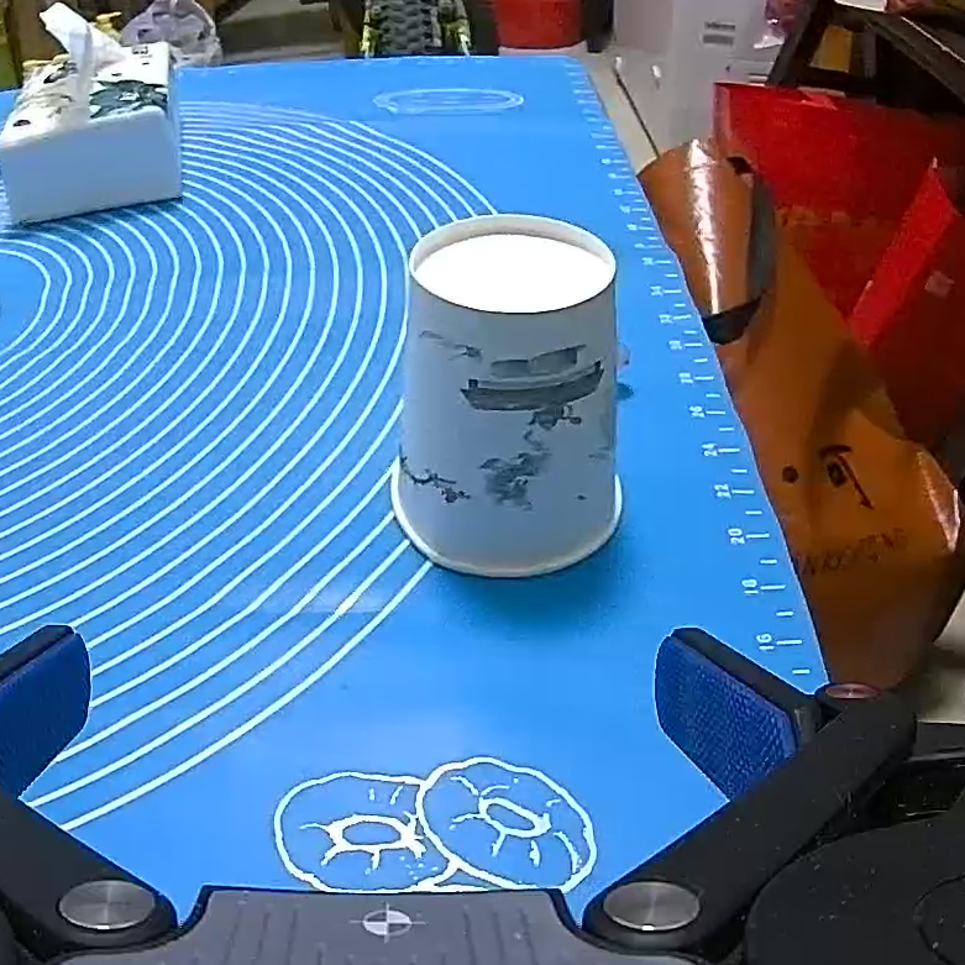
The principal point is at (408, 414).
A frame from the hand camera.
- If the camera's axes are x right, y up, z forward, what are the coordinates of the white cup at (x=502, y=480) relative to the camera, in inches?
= 1.1, -0.6, 9.2
